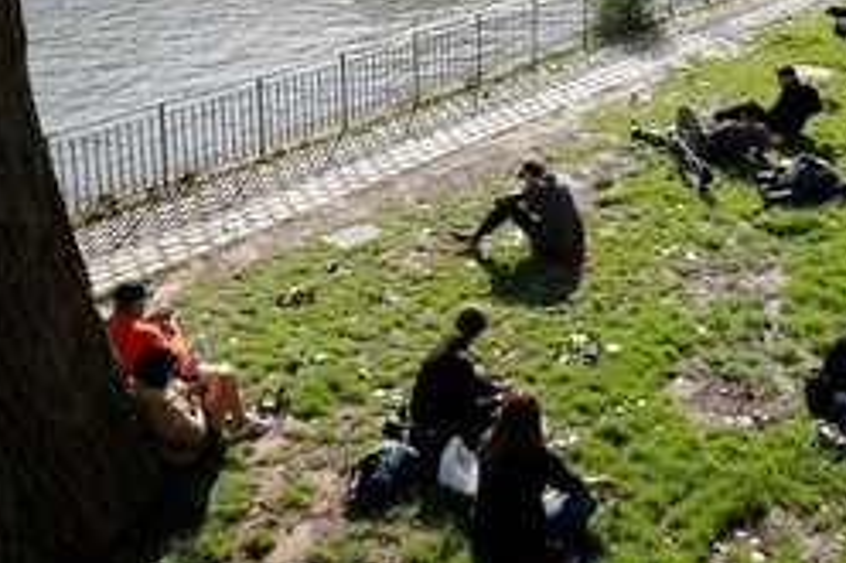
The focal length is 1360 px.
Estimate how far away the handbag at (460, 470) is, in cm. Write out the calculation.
Edges: (457, 436), (457, 495)
Real span ≈ 32.3 cm
Span in the image = 495 − 436 = 59 px
Distance from the camera = focal length × real span / span in the image = 1360 × 32.3 / 59 = 744.5 cm
